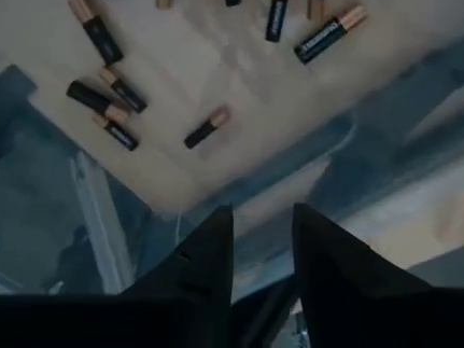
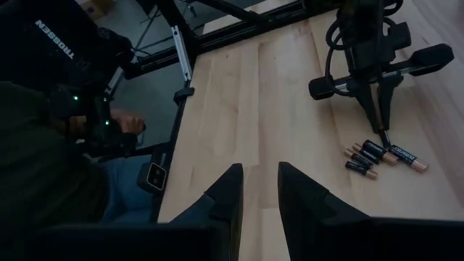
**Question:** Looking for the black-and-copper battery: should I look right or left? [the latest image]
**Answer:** right

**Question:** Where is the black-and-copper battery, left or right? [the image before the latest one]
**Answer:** left

